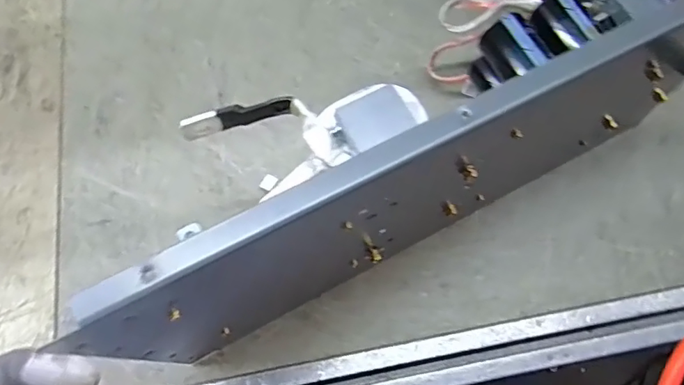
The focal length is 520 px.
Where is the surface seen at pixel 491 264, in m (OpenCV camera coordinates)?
(0.129, 0.062, 0.433)

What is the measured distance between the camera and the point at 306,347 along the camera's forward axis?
0.421 meters

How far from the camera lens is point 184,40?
0.527 m

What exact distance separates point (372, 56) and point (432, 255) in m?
0.208

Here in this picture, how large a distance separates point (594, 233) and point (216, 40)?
397 millimetres

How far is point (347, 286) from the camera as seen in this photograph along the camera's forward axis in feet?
1.408

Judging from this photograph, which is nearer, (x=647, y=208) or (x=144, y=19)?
(x=647, y=208)

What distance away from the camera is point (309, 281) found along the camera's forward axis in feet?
1.364

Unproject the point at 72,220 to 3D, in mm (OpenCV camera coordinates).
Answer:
(-226, 24, 467)

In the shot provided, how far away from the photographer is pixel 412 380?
403 mm

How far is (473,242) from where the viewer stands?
44.1 centimetres

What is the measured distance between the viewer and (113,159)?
1.590ft

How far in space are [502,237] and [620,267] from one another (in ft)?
0.334

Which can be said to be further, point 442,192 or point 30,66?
point 30,66

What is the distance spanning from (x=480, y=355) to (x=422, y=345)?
0.048m

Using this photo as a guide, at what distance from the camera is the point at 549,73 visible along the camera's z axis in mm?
262

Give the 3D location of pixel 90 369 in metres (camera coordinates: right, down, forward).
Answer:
(-0.132, 0.094, 0.292)

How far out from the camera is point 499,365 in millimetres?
401

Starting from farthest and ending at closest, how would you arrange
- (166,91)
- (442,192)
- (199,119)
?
(166,91) → (442,192) → (199,119)

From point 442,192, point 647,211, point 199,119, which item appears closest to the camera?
point 199,119

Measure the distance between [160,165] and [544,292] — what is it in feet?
1.153

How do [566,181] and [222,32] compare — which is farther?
[222,32]
